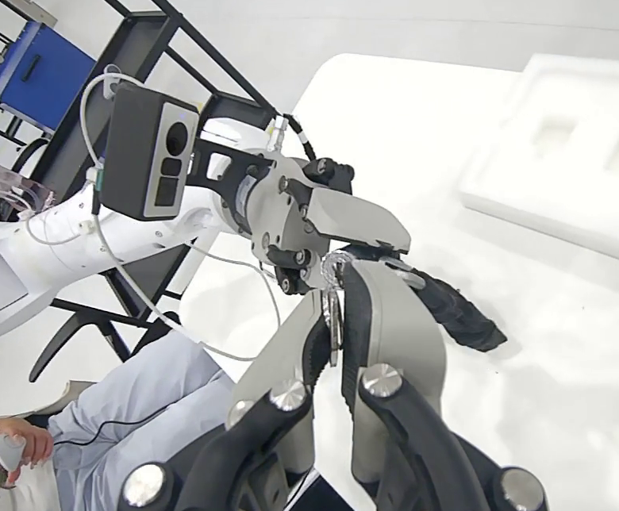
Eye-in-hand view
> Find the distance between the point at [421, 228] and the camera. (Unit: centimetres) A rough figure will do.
Roughly 51 centimetres
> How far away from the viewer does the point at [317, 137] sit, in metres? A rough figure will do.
Roughly 0.70 metres
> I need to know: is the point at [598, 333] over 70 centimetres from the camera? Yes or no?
No
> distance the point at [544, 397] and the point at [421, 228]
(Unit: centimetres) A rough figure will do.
Roughly 26 centimetres
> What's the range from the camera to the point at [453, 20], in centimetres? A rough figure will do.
Roughly 143 centimetres
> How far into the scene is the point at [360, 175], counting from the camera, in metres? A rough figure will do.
Roughly 0.61 metres
